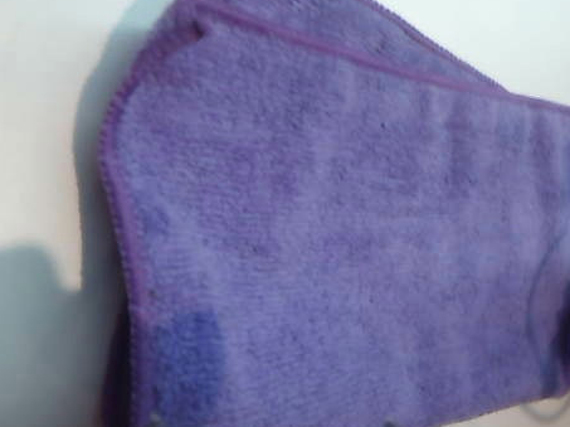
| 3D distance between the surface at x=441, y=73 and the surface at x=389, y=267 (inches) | 3.2 |
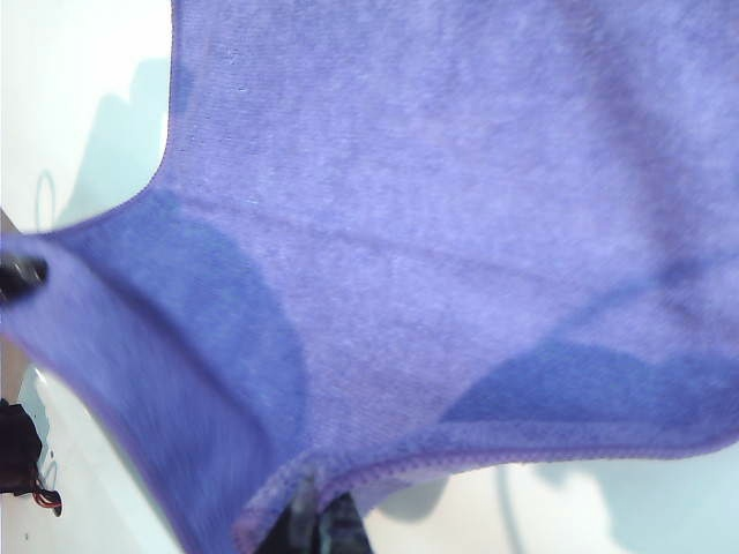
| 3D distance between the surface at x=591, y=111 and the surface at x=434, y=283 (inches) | 3.0 |
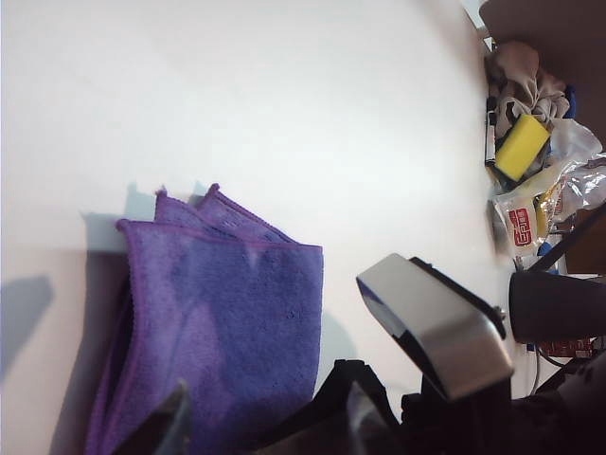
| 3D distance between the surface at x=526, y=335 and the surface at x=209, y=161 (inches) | 31.0 |
